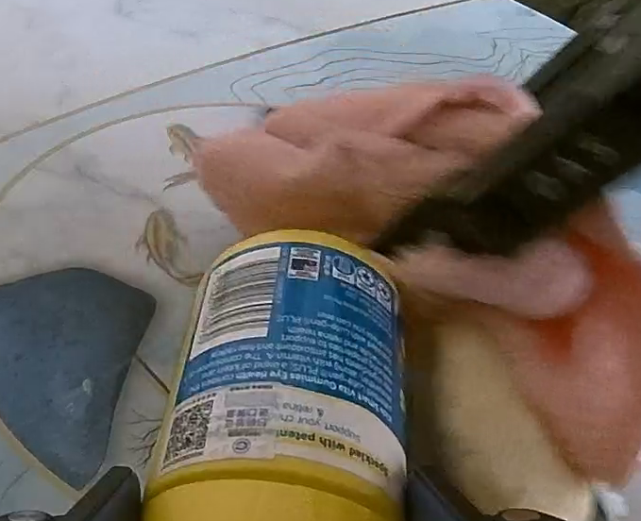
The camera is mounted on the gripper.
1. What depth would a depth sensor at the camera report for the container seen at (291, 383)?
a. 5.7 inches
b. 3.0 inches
a
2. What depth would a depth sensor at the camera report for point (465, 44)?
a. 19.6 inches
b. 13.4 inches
a
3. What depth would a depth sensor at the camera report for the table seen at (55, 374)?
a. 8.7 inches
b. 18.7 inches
a
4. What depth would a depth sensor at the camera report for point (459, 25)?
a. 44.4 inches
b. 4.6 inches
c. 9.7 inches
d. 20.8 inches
d
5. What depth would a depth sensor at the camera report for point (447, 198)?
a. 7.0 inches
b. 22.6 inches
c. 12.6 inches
a
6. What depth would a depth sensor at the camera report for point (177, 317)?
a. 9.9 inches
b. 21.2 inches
a
